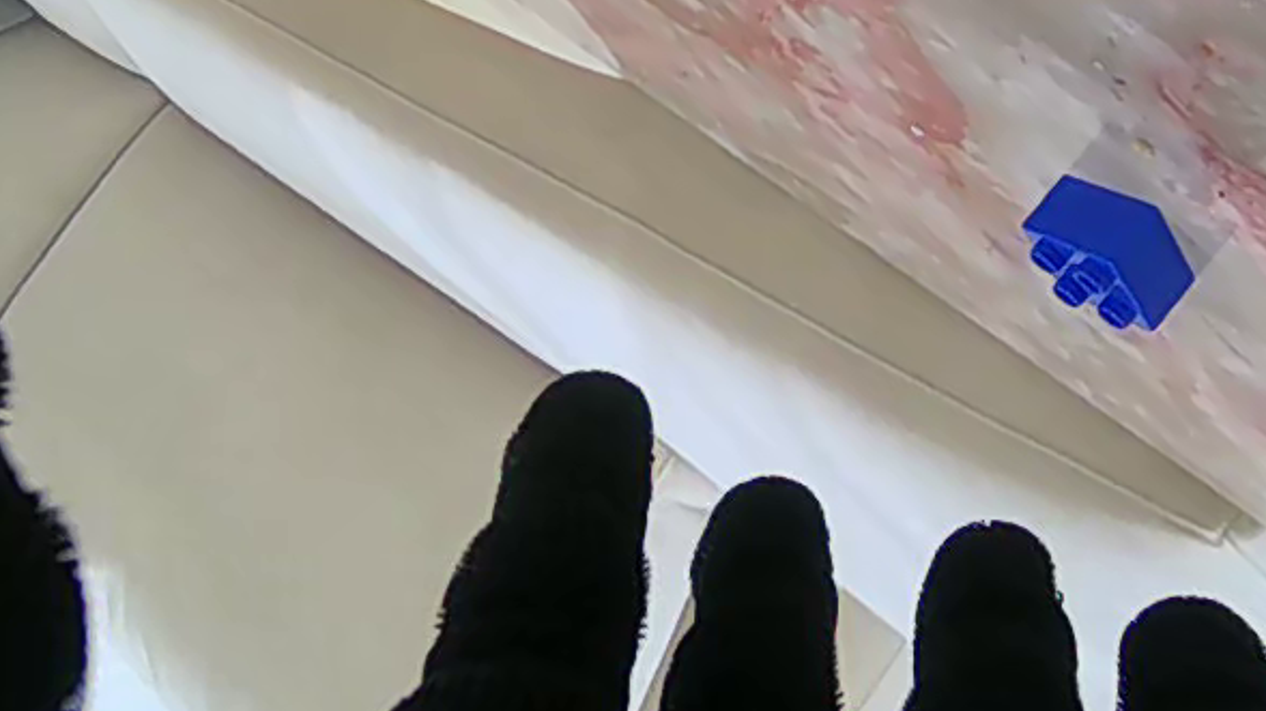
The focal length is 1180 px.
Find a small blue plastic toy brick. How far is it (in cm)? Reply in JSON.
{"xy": [1110, 256], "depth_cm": 28.6}
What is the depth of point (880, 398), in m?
0.49
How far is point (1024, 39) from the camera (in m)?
0.26
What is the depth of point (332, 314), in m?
0.57
